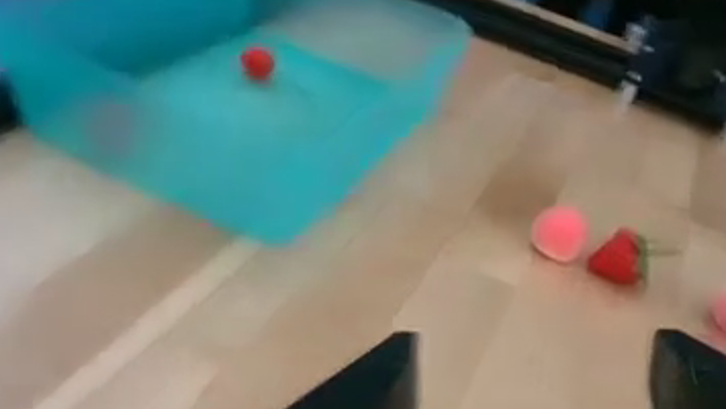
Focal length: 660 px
How much more forward travel do the fingers need to be level with the red cherry at 256,60 (metres)? Leave out the unit. 0.384
Must the end effector translate rightward to align with the red cherry at 256,60? Reply YES or NO. NO
By how much, and which way, is the strawberry at 618,260 off to the side of the gripper (metres)? Leave out the unit. Positive means right. 0.081
What forward advance puts the fingertips level with the strawberry at 618,260 (metres)? Leave out the unit. 0.272
